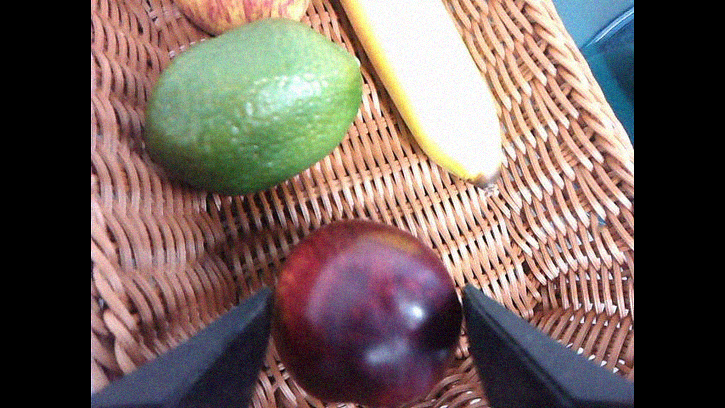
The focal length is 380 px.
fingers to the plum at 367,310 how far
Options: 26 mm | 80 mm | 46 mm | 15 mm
15 mm
